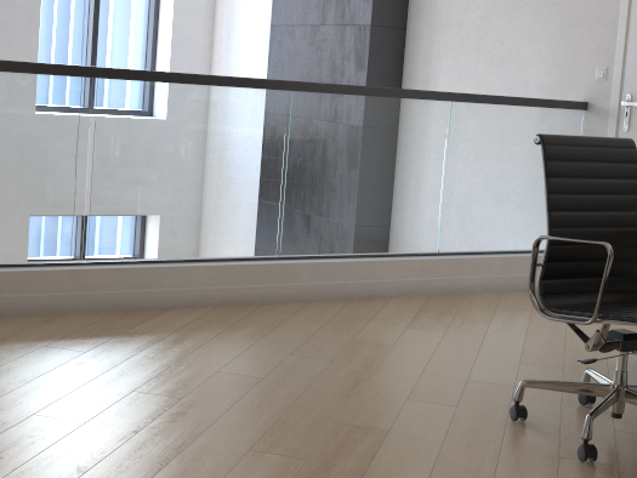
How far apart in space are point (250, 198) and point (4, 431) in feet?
7.39

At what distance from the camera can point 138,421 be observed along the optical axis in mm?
3451

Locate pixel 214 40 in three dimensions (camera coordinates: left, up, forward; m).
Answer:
(1.04, 1.97, 10.57)

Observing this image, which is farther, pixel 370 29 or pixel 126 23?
pixel 126 23

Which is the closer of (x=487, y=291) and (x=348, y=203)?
(x=348, y=203)

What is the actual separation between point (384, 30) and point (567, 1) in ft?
5.42

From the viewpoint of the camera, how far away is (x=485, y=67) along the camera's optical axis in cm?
711

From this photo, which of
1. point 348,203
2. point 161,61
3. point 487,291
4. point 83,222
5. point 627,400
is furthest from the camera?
point 161,61

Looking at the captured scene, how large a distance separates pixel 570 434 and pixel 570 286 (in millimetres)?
493

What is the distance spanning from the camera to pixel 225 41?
408 inches

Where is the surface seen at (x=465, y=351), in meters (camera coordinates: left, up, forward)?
(-0.63, -0.48, 4.70)

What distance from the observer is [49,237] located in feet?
15.7

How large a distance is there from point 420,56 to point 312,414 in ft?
14.9

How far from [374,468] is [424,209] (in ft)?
9.22

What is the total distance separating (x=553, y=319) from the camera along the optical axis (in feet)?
11.6

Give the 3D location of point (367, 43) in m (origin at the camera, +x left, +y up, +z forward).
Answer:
(-0.35, 1.42, 7.72)

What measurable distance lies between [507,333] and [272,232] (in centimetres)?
125

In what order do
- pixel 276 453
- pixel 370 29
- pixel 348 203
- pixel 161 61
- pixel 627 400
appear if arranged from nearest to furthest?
pixel 276 453
pixel 627 400
pixel 348 203
pixel 370 29
pixel 161 61

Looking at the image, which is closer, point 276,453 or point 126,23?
point 276,453

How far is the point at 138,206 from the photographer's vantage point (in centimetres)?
499

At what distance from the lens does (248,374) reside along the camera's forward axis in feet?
13.4

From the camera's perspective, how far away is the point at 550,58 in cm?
660

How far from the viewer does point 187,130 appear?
5.05 m
